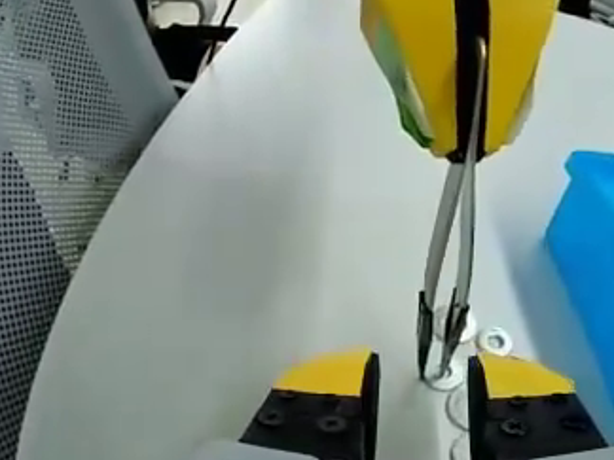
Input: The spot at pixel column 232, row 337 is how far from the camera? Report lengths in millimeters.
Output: 157 millimeters
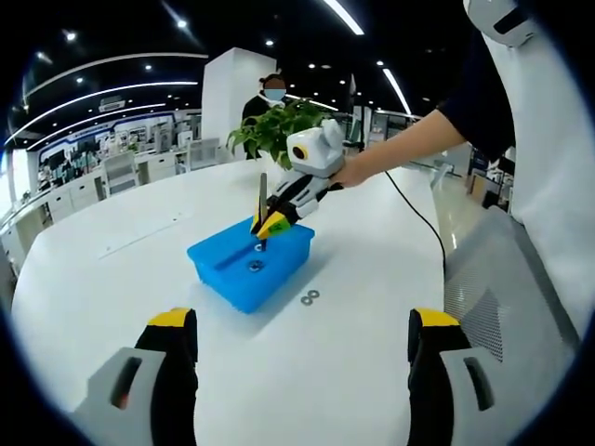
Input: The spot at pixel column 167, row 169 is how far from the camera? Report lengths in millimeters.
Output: 2092 millimeters
